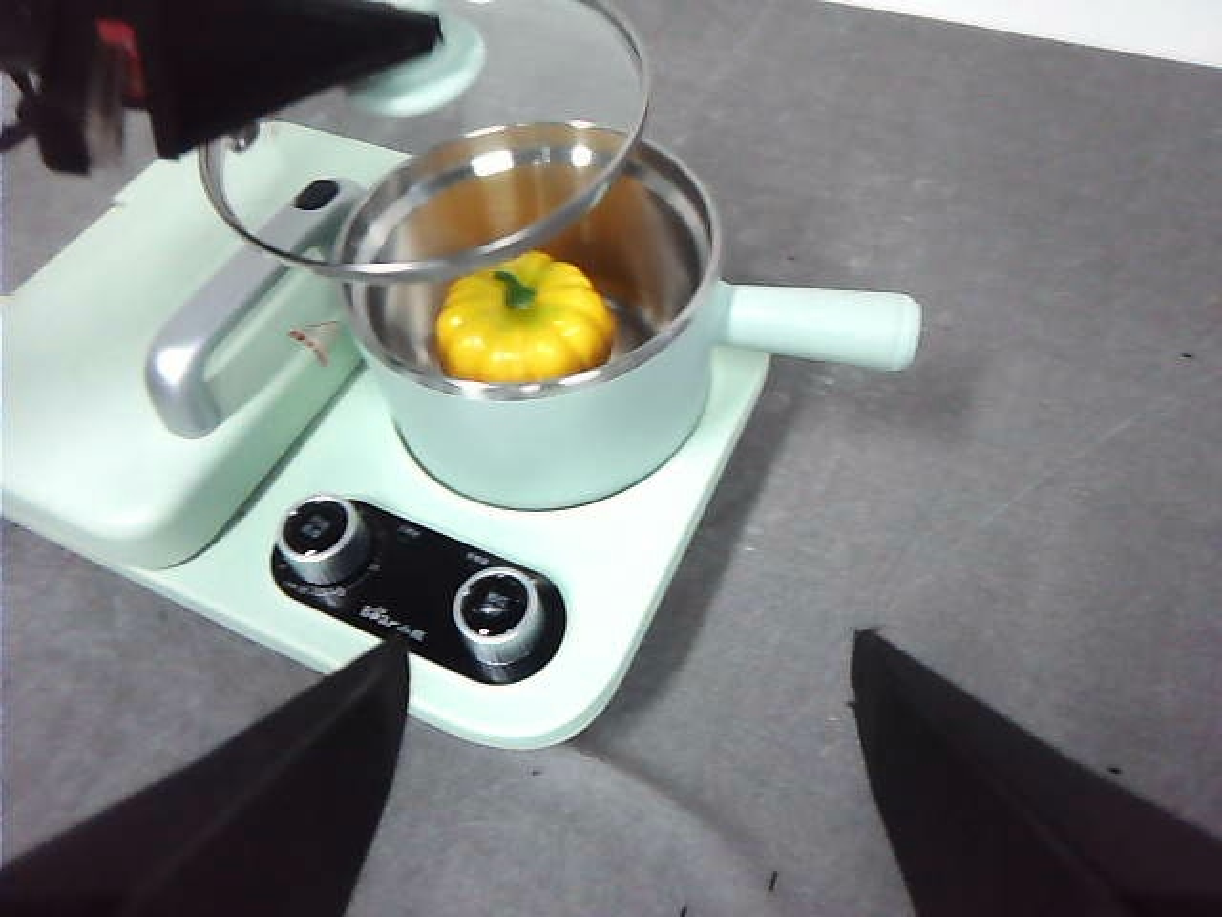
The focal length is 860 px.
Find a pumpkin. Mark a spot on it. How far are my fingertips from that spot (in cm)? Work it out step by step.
Where the fingertips would meet: at (633, 662), depth ≈ 12.3 cm
Pumpkin: at (526, 321), depth ≈ 37.4 cm
Ahead = object depth - fingertip depth = 37.4 - 12.3 = 25.1 cm
Right of the fingertips ≈ -4.5 cm
Down from the fingertips ≈ -8.8 cm
Total distance = sqrt(ahead^2 + right^2 + down^2) = sqrt(25.1^2 + (-4.5)^2 + (-8.8)^2) = 27.0 cm
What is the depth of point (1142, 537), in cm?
41.6
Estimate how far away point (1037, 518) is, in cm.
42.5
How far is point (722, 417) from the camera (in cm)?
40.3
